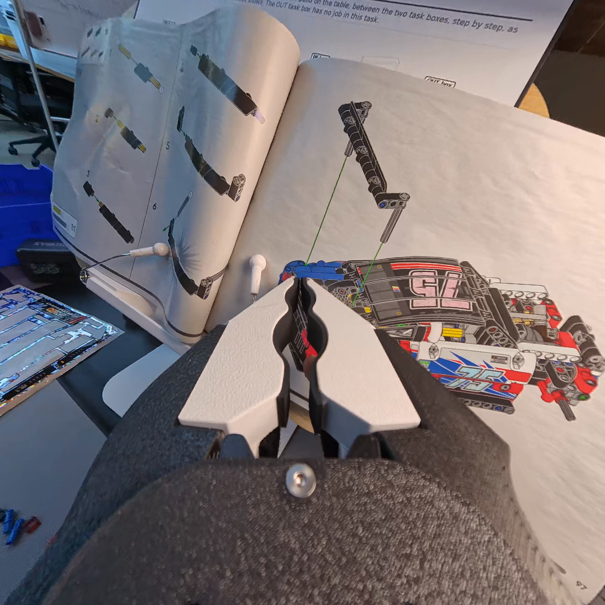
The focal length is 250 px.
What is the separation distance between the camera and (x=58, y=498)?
0.228 metres

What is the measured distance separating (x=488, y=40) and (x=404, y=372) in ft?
0.560

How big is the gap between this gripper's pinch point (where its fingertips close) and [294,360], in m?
0.053

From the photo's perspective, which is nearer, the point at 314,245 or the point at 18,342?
the point at 314,245

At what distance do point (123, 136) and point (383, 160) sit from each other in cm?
20.2

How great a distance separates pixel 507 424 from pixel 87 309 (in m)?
0.520

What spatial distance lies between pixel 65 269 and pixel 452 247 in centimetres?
54.8

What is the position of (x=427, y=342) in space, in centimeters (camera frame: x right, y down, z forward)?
(7.0, 2.3, 14.2)

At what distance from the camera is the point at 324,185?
5.84 inches

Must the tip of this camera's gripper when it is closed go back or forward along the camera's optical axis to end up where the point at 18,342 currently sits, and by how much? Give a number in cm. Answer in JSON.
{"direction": "forward", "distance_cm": 17.2}

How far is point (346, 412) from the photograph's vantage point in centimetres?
6.7

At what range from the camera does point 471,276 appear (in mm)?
133

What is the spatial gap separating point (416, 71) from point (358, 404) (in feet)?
0.569

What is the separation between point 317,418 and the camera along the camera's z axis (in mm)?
76

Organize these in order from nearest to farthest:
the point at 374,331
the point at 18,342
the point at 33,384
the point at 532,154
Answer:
the point at 374,331 → the point at 532,154 → the point at 33,384 → the point at 18,342

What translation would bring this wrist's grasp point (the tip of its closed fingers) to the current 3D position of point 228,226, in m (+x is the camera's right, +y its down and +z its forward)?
(-0.047, -0.033, 0.007)

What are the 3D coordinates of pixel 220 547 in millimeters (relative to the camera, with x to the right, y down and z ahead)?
(-13, 40, 41)

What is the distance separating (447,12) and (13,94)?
3.621m

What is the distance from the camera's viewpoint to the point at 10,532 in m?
0.205

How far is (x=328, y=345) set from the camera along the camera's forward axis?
0.088 metres

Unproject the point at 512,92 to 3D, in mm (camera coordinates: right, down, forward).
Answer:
(102, -102, 123)

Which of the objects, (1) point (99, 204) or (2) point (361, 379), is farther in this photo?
(1) point (99, 204)

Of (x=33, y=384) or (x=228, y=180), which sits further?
(x=33, y=384)

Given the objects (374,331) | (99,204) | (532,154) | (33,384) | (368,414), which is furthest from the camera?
(33,384)

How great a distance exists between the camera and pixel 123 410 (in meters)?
0.293

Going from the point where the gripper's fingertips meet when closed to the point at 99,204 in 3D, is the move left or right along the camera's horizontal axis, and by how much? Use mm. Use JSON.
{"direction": "left", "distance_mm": 172}

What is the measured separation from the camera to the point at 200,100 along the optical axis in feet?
0.505
